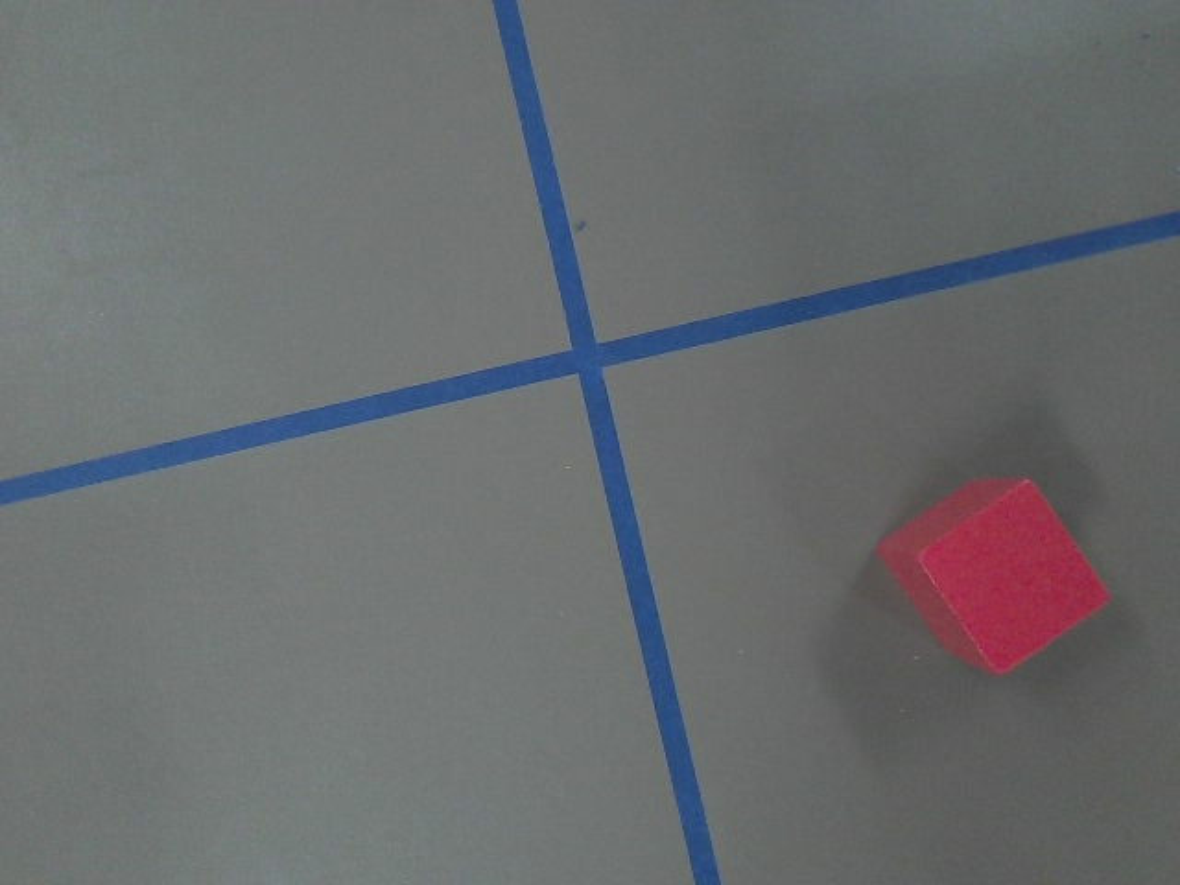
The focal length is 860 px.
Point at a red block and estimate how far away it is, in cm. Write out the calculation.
Pixel: (998, 576)
Edges: (945, 500), (1042, 646)
Size in the image = sqrt((1042 - 945)^2 + (646 - 500)^2) = 175 px
Actual size: about 6.3 cm
Depth = focal length * actual size / size in the image = 860 * 6.3 / 175 = 31.0 cm
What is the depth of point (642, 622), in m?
0.350
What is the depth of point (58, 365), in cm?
36.0
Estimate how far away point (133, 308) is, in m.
0.361
